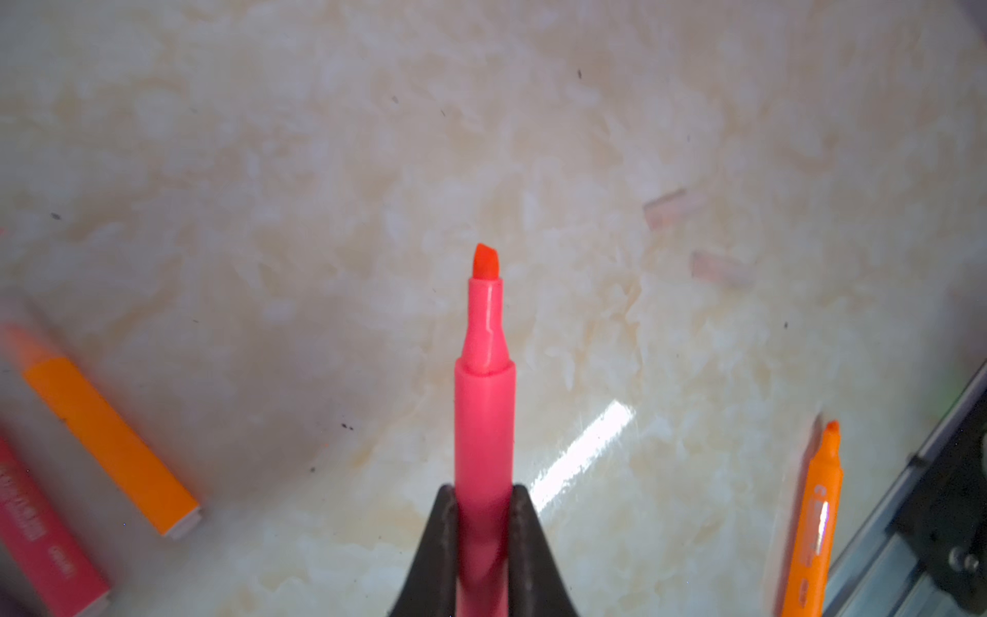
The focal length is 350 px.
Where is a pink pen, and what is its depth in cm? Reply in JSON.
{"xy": [485, 367], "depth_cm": 7.8}
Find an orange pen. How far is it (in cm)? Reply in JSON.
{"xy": [824, 476], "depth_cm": 21.4}
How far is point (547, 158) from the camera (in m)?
0.223
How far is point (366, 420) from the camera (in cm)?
18.6
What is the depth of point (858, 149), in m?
0.264
